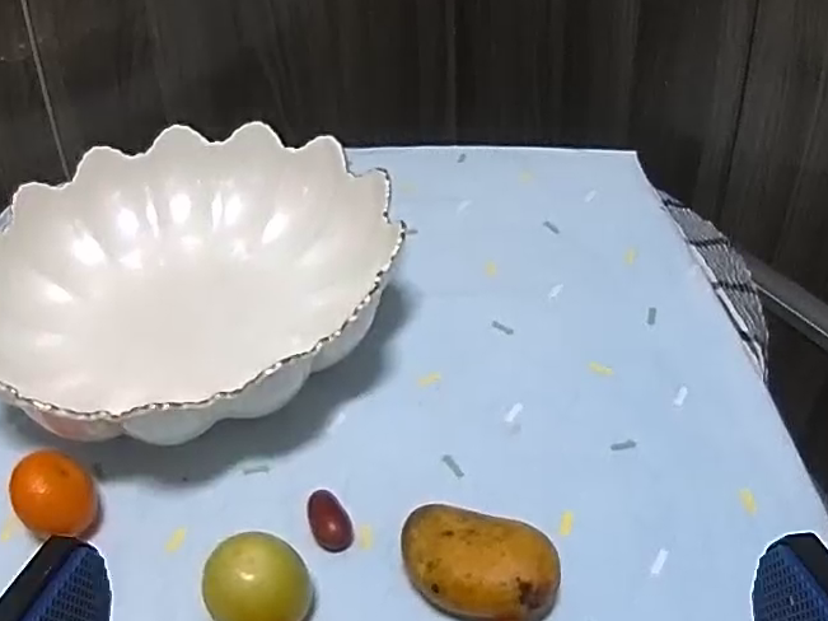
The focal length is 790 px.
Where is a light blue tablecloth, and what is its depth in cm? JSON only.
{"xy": [547, 353], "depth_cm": 46.2}
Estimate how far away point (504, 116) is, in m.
0.830
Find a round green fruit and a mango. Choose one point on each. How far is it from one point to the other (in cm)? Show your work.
Round green fruit: pixel (257, 584), depth ≈ 30.5 cm
Mango: pixel (480, 563), depth ≈ 31.6 cm
Gap in the image plane ≈ 9.2 cm
Depth gap = 31.6 - 30.5 = 1.1 cm
Distance = √(gap in the image plane² + depth gap²) = √(9.2² + 1.1²) = 9.3 cm
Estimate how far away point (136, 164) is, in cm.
54.3
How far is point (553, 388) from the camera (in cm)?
43.9
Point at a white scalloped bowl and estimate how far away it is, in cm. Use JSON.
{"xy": [51, 314], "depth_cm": 47.8}
